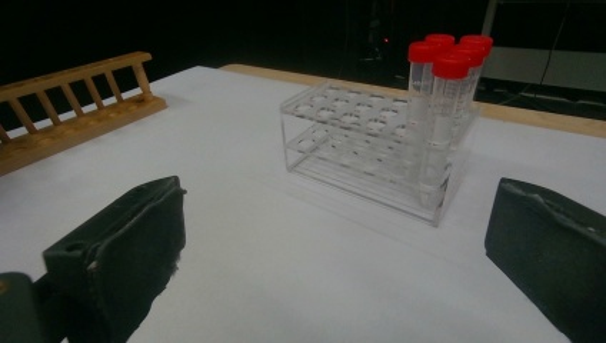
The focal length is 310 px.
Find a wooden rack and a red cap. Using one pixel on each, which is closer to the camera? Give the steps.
Wooden rack: pixel (27, 146), depth ~ 38.6 cm
Red cap: pixel (450, 63), depth ~ 18.5 cm
Depths: 18.5 < 38.6
Closer: red cap
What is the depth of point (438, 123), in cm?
21.6
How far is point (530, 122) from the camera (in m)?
0.409
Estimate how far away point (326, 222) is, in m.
0.260
